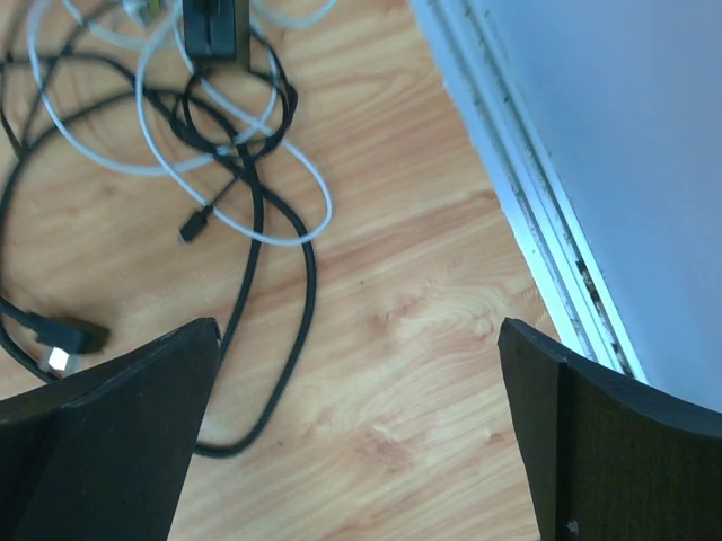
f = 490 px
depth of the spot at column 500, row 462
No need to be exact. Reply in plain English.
Roughly 36 centimetres.
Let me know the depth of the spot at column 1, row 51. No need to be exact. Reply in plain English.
Somewhere near 35 centimetres.
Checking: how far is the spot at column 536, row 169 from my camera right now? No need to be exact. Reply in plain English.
39 centimetres.
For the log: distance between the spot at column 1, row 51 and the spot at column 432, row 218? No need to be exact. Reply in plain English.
Roughly 33 centimetres in a straight line.
